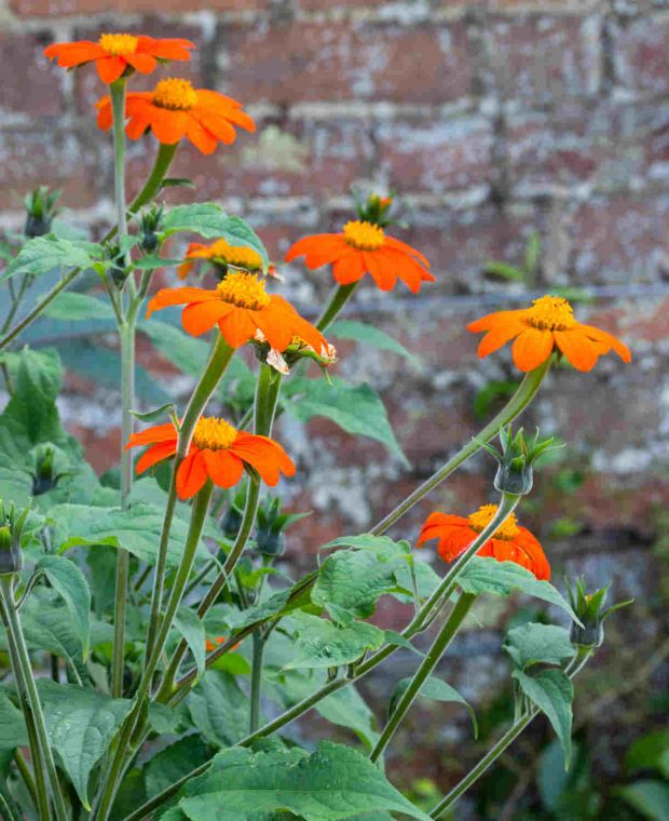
Query: So how far away from us is the green leaf near (292, 786) in this picture?
A) 75.3 centimeters
B) 142.5 centimeters
Result: A)
Query: If I'm looking through this camera, how far away is the flower stem near (472, 446)?
A) 82.7 centimeters
B) 175.3 centimeters
C) 120.4 centimeters
Result: A)
Query: What is the length of the flower head in profile near (240, 312) at its widest or tallest, whichever is longer?
A) 13.8 centimeters
B) 7.2 centimeters
C) 3.8 centimeters
Result: B)
Query: Give me a length estimate for the red brick near (345, 62).
A) 43.6 centimeters
B) 21.8 centimeters
Result: B)
Query: What's the depth to the flower head in profile near (240, 312)?
A) 18.2 centimeters
B) 150.9 centimeters
C) 74.6 centimeters
D) 36.9 centimeters
Result: C)
